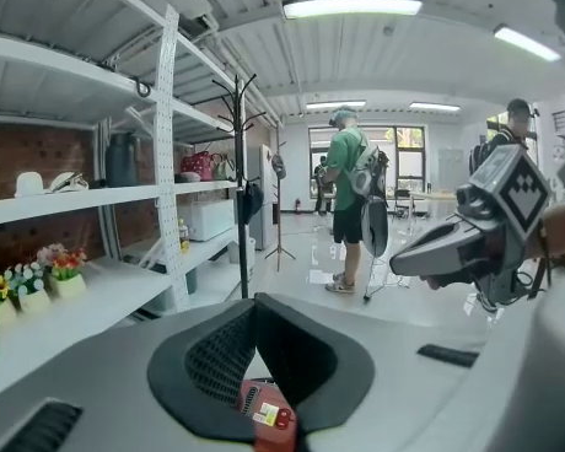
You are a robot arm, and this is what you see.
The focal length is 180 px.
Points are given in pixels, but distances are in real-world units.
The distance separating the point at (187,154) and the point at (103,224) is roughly 1.09 m.
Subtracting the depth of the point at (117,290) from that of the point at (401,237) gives 2.59 m.
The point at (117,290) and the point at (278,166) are 1.81 m apart.
